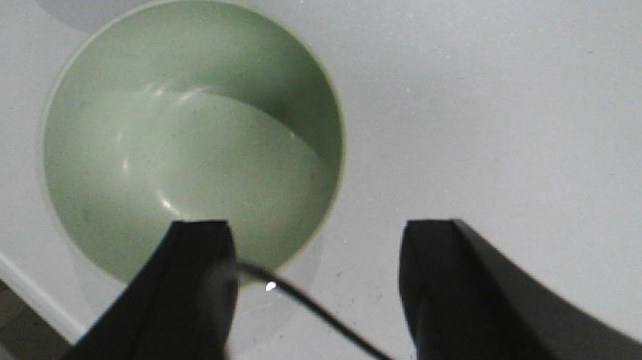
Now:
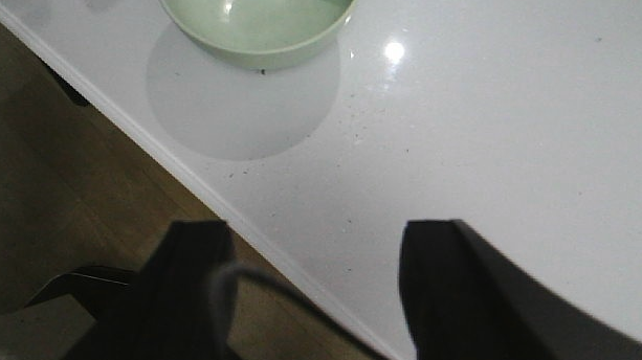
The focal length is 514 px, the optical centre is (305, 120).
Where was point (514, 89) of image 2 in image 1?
[559, 262]
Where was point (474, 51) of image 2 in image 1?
[506, 202]
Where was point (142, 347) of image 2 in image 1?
on the gripper
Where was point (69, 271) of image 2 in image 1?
hidden
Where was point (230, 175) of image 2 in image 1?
out of view
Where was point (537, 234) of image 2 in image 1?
out of view
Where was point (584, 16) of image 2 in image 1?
out of view
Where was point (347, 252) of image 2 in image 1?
out of view
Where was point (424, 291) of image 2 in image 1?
on the gripper
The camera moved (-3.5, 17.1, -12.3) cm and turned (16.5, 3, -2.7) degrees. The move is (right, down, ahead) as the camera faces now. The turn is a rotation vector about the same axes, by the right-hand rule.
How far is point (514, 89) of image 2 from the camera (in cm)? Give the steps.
Match in image 1: (559, 262)
Lens distortion: small
Corrected for the turn = (559, 262) rotated by (-16.5, -3, 2.7) degrees = (547, 447)
Parallax in y = 447 - 89 = 358 px
Pixels from centre = 447 - 120 = 327 px
Depth = (focal length · move down - pixels from centre · move ahead) / parallax = (514 · 17.1 - 327 · (-12.3)) / 358 = (8789.4 - (-4022.1)) / 358 = 12811.5 / 358 = 35.8 cm
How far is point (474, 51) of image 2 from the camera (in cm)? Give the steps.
Match in image 1: (506, 202)
Lens distortion: small
Corrected for the turn = (506, 202) rotated by (-16.5, -3, 2.7) degrees = (485, 372)
Parallax in y = 372 - 51 = 321 px
Pixels from centre = 372 - 120 = 252 px
Depth = (focal length · move down - pixels from centre · move ahead) / parallax = (514 · 17.1 - 252 · (-12.3)) / 321 = (8789.4 - (-3099.6)) / 321 = 11889 / 321 = 37.0 cm
